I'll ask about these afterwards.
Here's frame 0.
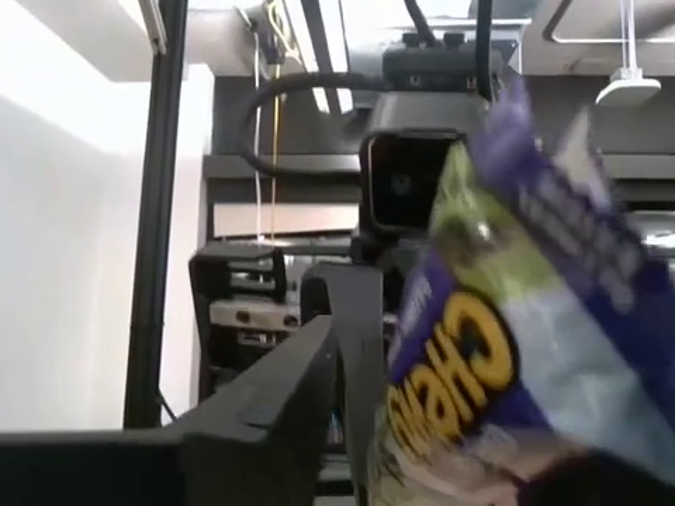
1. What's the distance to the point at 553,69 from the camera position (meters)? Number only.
3.33
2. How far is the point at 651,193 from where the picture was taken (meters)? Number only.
3.13
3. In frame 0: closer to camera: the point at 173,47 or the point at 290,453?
point at 290,453
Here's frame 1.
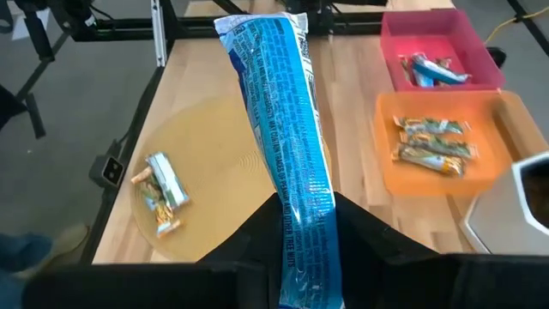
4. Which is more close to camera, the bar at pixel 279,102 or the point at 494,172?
bar at pixel 279,102
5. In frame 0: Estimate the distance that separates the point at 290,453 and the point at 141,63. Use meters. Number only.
3.85
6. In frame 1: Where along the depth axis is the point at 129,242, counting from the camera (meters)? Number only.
0.45
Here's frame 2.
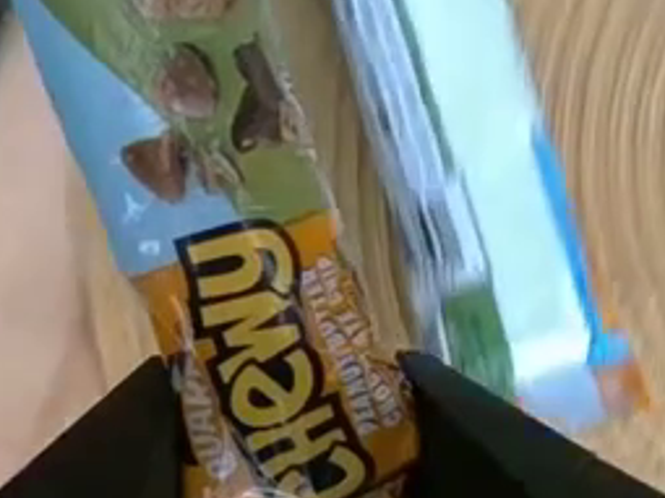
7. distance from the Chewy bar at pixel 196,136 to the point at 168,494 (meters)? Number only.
0.04
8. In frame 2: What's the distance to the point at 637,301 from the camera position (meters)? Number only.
0.18
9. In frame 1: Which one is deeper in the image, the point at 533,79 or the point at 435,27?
point at 533,79
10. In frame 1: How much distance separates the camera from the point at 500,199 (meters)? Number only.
0.35
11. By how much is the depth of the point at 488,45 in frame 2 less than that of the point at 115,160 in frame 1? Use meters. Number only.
0.35
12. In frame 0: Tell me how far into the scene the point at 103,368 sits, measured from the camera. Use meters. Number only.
3.38
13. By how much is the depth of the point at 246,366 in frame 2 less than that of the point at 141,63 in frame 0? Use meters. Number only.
3.27
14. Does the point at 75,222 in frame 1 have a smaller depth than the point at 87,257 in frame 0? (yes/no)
Yes.
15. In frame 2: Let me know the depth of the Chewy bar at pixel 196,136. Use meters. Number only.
0.09
